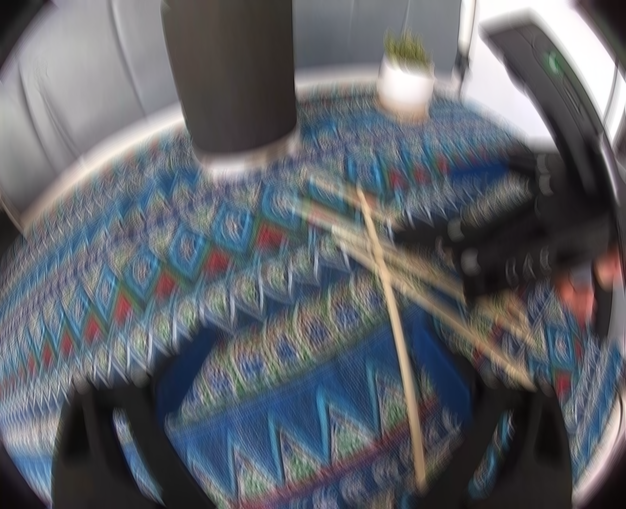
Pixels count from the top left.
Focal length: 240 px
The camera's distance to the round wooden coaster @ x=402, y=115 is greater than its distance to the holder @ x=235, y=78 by 12.7 centimeters.
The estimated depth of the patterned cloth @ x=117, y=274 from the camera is 13.2 centimeters.
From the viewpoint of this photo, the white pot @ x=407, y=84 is 22.9 centimeters away.
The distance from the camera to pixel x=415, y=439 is 8.1 centimeters.
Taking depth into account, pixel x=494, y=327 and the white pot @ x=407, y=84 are 28.3 centimeters apart.
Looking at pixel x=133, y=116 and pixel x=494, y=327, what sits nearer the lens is pixel x=494, y=327.
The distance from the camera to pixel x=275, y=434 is 8.6 centimeters.
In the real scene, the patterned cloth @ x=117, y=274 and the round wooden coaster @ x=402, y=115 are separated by 34.7 centimeters, point to point.
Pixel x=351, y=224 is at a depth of 15.6 centimeters.
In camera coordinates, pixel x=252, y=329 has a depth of 11.6 centimeters.
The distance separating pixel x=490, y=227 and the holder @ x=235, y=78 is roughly 18.1 centimeters.
